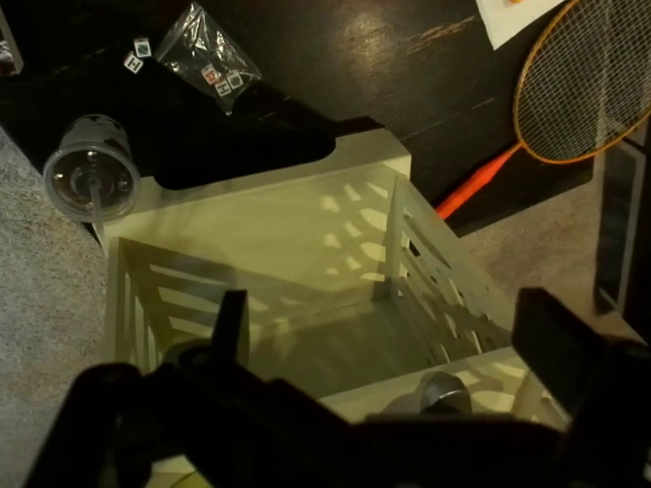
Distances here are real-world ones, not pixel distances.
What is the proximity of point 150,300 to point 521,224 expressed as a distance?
3.809 ft

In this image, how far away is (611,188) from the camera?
1.48 m

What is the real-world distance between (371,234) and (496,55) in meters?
0.30

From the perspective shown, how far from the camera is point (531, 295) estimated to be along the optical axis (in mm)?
155

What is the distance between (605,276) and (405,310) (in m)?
1.25

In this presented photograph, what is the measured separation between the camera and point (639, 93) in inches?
32.16

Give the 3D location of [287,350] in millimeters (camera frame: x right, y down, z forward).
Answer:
(-58, 163, 752)

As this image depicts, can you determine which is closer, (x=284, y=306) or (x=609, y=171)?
(x=284, y=306)

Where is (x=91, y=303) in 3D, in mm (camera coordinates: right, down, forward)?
(-628, 161, 1287)

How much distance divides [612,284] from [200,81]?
159.7 cm

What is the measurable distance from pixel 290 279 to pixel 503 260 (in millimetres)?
1024

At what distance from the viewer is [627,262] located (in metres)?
1.57

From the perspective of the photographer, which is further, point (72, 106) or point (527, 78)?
point (527, 78)

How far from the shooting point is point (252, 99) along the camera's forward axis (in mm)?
647

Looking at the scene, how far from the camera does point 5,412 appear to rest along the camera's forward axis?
4.696ft

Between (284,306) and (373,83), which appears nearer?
(373,83)

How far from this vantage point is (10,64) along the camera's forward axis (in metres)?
0.53

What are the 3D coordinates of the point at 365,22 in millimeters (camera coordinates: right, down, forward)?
(50, -278, 631)

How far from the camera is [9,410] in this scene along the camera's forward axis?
1427mm

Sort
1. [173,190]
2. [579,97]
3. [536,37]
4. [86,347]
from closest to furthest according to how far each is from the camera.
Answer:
[173,190] → [536,37] → [579,97] → [86,347]

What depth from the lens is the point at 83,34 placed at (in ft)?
1.79

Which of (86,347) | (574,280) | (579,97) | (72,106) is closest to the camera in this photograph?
(72,106)

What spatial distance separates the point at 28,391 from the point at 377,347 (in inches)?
46.90
